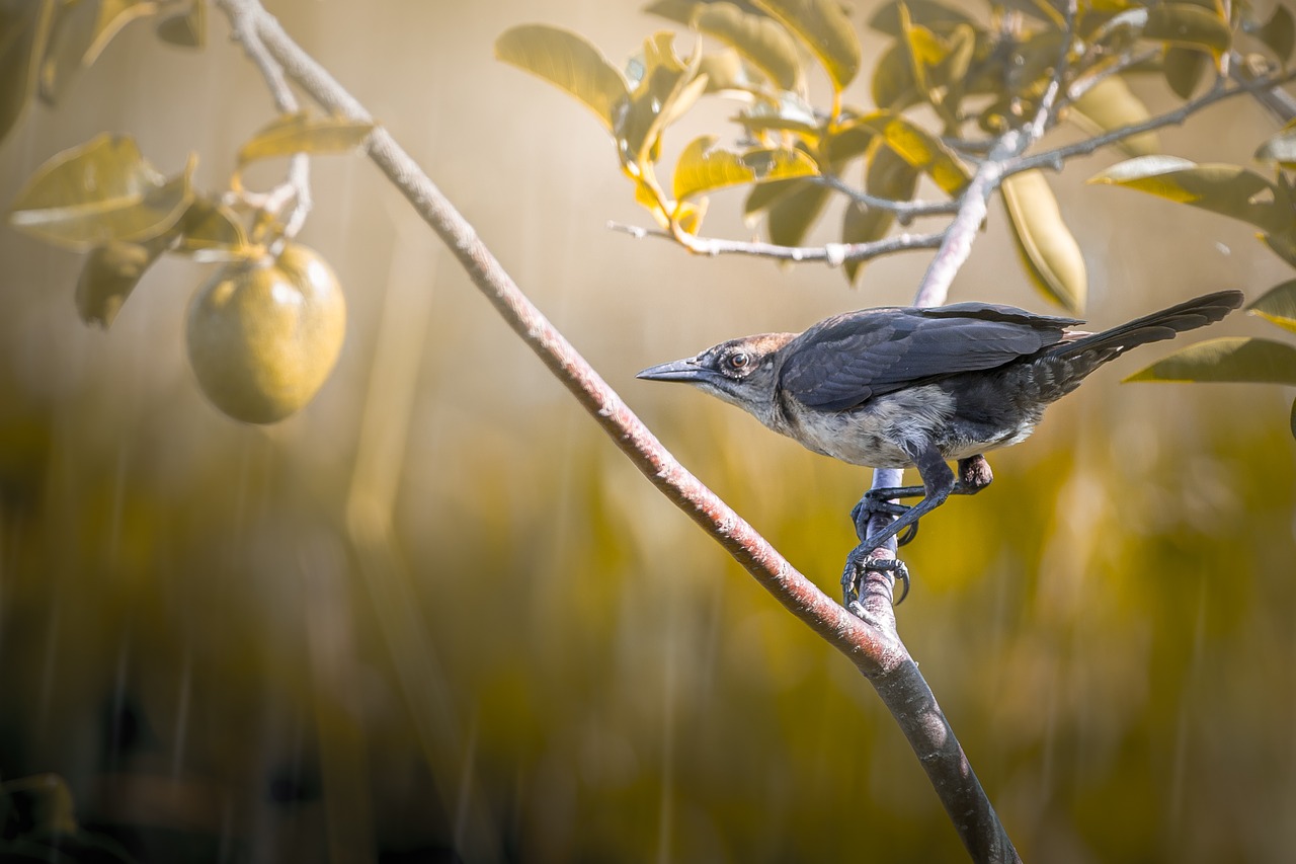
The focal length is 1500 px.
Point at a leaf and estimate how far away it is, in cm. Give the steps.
Location: (1203, 187)
Endpoints: (1088, 179), (1286, 211)
Size in the image = sqrt((1286 - 1088)**2 + (211 - 179)**2) = 201 px
Actual size ~ 7.9 cm
Distance = focal length * actual size / size in the image = 1500 * 7.9 / 201 = 59.0 cm
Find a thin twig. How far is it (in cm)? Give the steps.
Location: (790, 253)
Endpoints: (608, 227), (935, 248)
Size in the image = sqrt((935 - 608)**2 + (248 - 227)**2) = 328 px
Actual size ~ 14.4 cm
Distance = focal length * actual size / size in the image = 1500 * 14.4 / 328 = 65.9 cm
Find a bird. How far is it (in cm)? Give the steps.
Location: (921, 389)
Endpoints: (647, 379), (1238, 306)
Size in the image = sqrt((1238 - 647)**2 + (379 - 306)**2) = 595 px
Actual size ~ 26.0 cm
Distance = focal length * actual size / size in the image = 1500 * 26.0 / 595 = 65.5 cm
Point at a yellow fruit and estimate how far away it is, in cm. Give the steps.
Location: (266, 333)
Endpoints: (221, 409), (316, 253)
Size in the image = sqrt((316 - 221)**2 + (409 - 253)**2) = 183 px
Actual size ~ 7.6 cm
Distance = focal length * actual size / size in the image = 1500 * 7.6 / 183 = 62.3 cm
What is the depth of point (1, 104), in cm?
58.3
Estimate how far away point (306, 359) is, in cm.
63.5
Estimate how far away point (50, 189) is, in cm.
54.9
